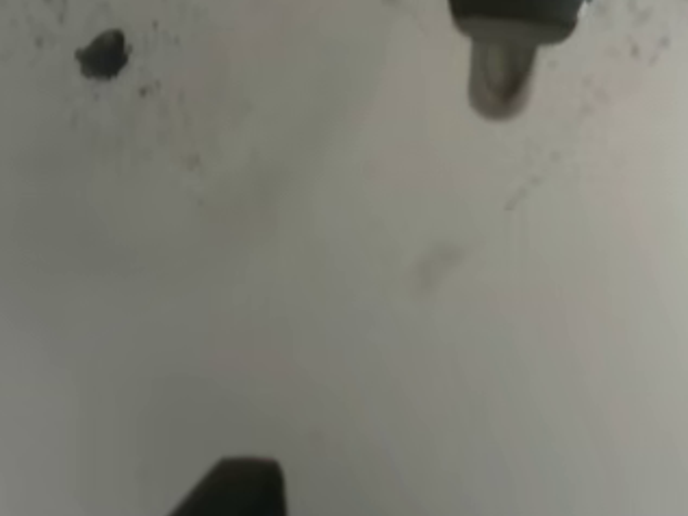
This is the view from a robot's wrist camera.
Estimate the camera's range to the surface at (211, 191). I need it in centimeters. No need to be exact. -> Its depth is about 27 cm.
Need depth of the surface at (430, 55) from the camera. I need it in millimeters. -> 253 mm.
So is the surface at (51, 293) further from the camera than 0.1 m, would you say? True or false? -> True
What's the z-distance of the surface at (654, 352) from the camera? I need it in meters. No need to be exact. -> Roughly 0.28 m.
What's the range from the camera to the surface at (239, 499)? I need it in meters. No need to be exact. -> The surface at (239, 499) sits about 0.11 m away.
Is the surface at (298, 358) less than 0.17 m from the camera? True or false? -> False
